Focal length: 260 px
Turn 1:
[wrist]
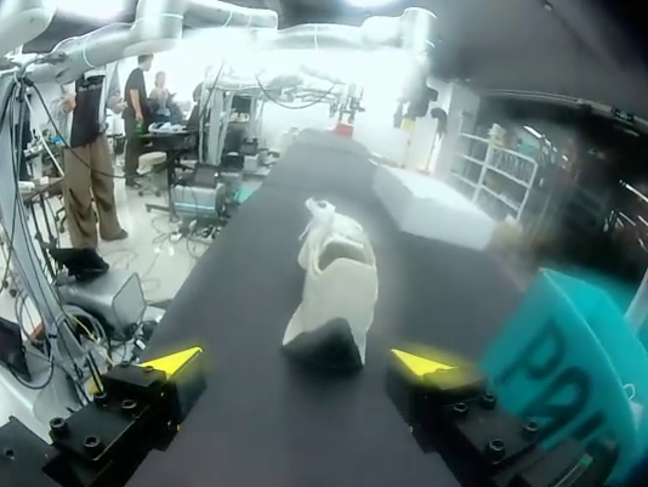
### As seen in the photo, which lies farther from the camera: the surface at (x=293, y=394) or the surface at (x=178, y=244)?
the surface at (x=178, y=244)

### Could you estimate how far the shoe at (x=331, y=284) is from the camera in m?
0.21 m

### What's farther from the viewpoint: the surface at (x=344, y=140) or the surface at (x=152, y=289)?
the surface at (x=344, y=140)

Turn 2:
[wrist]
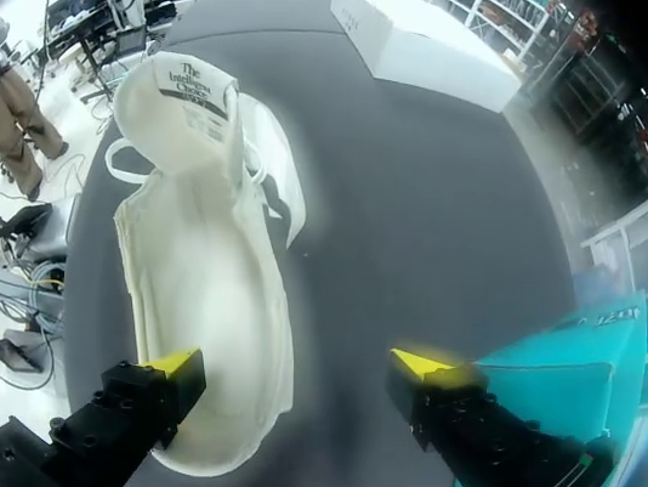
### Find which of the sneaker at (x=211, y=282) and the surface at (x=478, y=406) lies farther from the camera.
the sneaker at (x=211, y=282)

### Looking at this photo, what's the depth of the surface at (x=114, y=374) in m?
0.05 m

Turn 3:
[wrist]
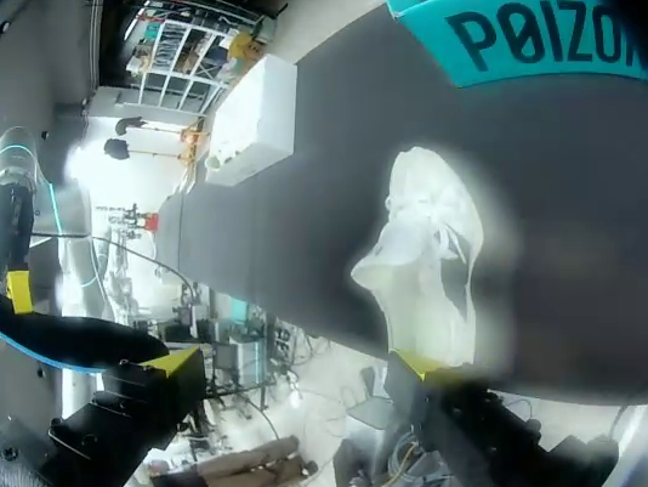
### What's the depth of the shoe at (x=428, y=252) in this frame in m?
0.23 m

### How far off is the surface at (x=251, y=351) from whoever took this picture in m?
1.86 m

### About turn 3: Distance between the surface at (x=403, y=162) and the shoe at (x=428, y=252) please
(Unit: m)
0.13 m

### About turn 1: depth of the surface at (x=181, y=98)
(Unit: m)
3.49 m

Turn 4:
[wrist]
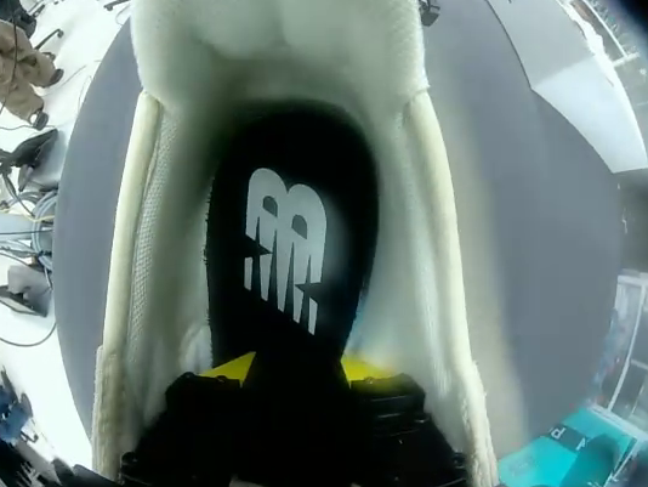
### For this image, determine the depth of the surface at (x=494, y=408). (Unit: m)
0.15 m

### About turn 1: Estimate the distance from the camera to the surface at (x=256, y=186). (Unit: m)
3.08 m

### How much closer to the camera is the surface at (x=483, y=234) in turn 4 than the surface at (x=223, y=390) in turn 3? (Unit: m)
1.71 m

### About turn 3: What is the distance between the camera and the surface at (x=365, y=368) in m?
1.28 m

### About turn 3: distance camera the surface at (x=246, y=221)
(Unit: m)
0.75 m

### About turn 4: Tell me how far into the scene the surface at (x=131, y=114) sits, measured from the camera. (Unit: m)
0.11 m

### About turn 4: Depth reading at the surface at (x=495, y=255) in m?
0.14 m

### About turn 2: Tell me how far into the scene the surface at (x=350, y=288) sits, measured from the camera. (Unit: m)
0.21 m

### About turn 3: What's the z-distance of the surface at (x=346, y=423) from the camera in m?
0.93 m

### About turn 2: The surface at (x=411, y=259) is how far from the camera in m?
0.23 m

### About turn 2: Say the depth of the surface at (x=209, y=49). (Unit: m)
0.32 m

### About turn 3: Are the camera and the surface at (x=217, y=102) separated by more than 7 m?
no

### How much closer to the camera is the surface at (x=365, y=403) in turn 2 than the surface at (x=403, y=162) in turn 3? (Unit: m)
0.13 m

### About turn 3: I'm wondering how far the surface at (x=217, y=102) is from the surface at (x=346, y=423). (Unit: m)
4.86 m

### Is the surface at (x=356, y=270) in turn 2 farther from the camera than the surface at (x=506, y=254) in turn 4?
yes

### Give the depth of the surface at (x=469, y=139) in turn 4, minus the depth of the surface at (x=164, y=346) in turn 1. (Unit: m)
-0.07 m

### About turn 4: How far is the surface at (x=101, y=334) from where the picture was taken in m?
0.11 m

